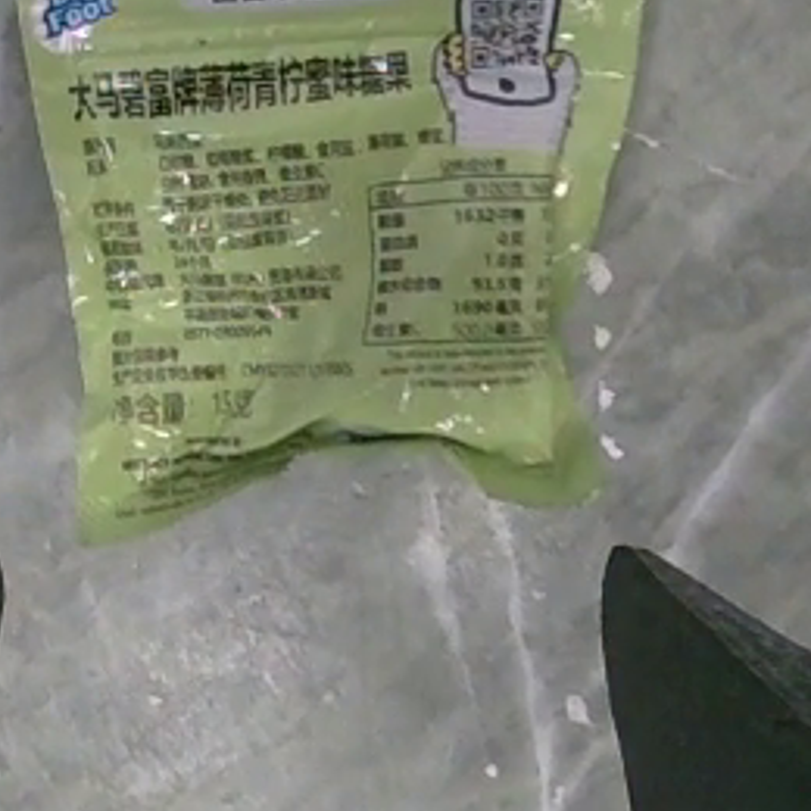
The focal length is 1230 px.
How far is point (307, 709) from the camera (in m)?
0.22
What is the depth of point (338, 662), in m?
0.22
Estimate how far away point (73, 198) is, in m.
0.18
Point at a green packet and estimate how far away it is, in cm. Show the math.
Location: (325, 169)
Opposite edges: (55, 195), (618, 147)
Span in pixels = √((618 - 55)² + (195 - 147)²) = 565 px
Physical span ≈ 8.5 cm
Distance = focal length · physical span / span in pixels = 1230 · 8.5 / 565 = 18.5 cm
